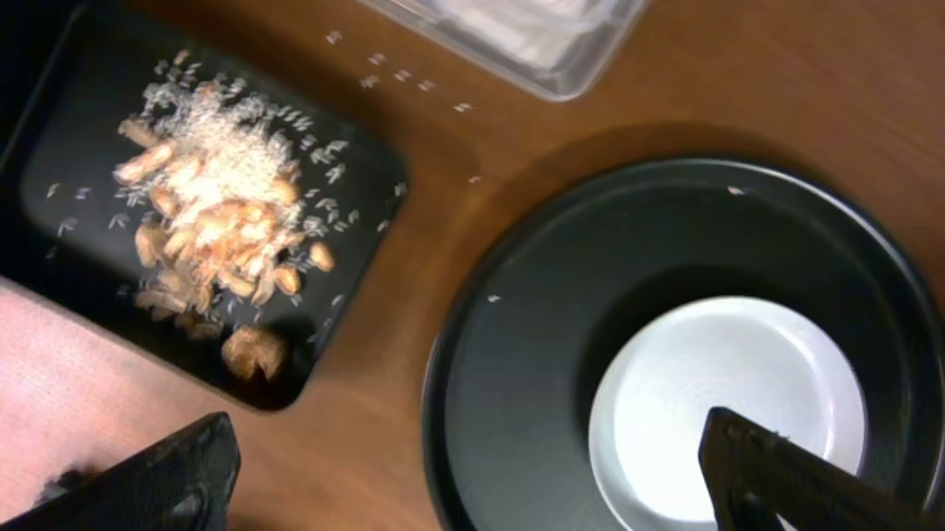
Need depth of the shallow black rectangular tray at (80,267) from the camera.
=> 13 in or so.
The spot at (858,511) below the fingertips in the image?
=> Yes.
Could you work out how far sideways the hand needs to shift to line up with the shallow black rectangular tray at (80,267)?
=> 11 in left.
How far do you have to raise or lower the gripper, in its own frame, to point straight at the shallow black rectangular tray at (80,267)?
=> Go 3 in down.
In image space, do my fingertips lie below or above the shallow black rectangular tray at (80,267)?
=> In the frame, the fingertips are below the shallow black rectangular tray at (80,267).
